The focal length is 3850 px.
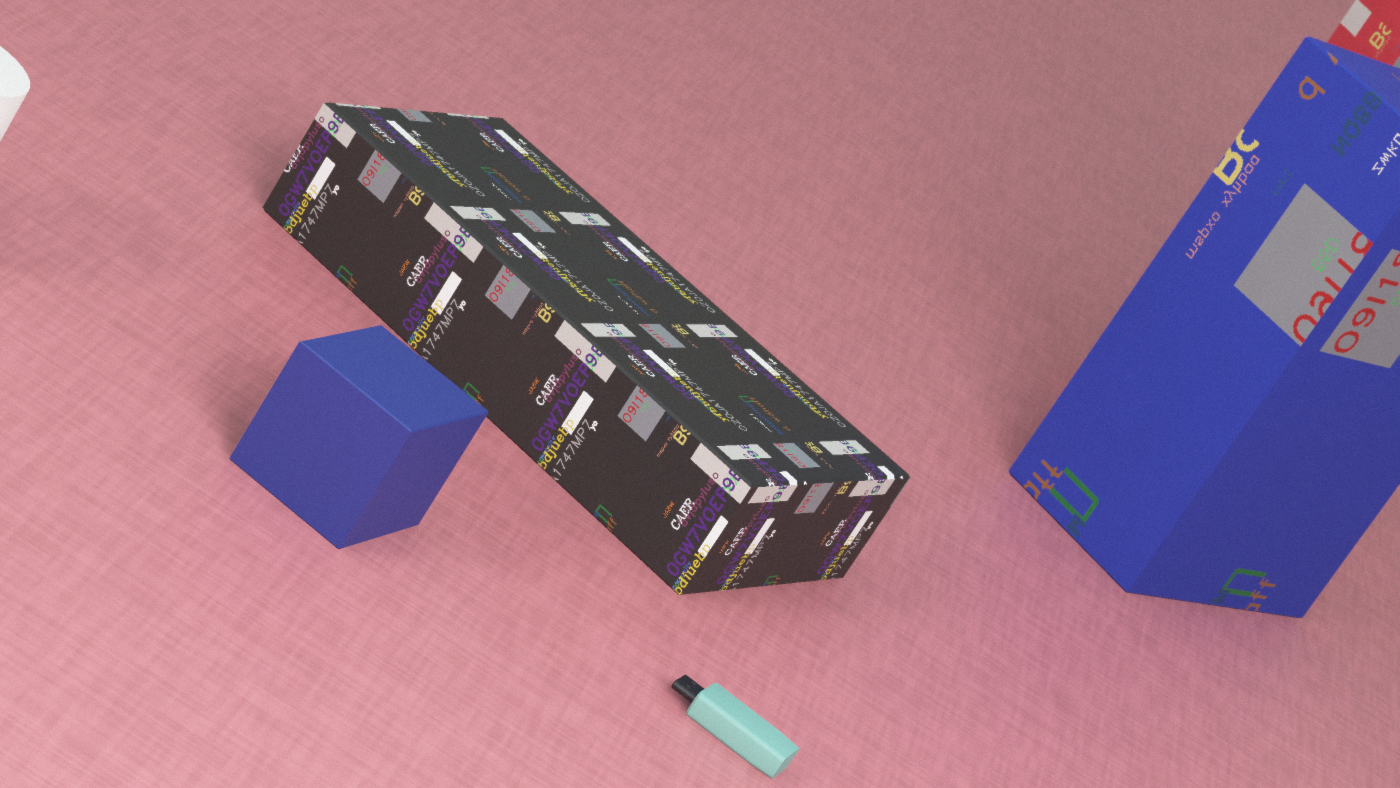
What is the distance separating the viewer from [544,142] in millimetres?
1259

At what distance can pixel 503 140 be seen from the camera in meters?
1.114

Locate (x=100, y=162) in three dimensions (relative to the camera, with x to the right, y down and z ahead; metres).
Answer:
(-0.161, -0.062, 1.036)

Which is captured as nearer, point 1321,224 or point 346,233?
point 346,233

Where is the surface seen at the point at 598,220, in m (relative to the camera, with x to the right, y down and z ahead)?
(-0.029, -0.050, 1.100)

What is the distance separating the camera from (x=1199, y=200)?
1.195 meters

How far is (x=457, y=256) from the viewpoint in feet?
3.399

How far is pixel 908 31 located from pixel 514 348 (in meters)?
0.668

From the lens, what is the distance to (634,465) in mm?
1007

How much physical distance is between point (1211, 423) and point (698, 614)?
0.810 ft

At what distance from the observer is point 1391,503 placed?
1448 mm

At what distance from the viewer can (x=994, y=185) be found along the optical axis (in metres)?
1.524

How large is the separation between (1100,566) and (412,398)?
35.0 centimetres

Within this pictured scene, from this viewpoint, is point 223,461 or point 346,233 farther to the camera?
point 346,233

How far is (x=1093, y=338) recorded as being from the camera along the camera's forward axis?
1417 mm

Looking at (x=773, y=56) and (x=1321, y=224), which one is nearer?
(x=1321, y=224)

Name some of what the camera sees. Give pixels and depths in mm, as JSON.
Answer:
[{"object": "box", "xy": [586, 348], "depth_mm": 1015}, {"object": "plug", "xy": [737, 726], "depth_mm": 936}]

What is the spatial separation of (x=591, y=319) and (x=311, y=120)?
16.7 cm
